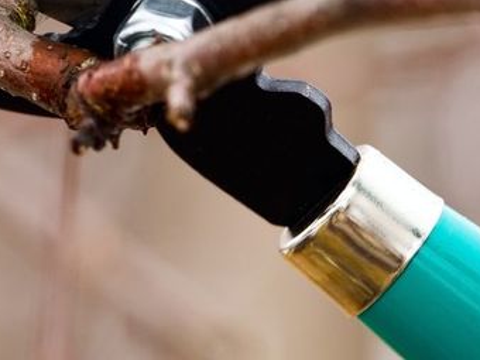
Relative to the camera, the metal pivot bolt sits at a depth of 34 centimeters.
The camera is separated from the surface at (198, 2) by 35 centimeters.
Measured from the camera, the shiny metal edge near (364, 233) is 36 centimeters away.
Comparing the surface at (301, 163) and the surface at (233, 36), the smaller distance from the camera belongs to the surface at (233, 36).
